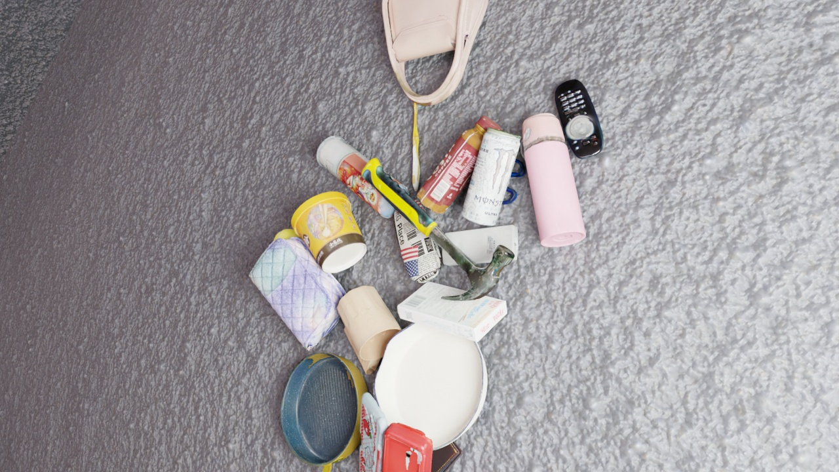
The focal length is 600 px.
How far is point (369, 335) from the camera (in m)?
1.01
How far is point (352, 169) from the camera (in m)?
1.10
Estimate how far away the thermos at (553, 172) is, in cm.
90.5
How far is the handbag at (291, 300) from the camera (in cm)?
114.5
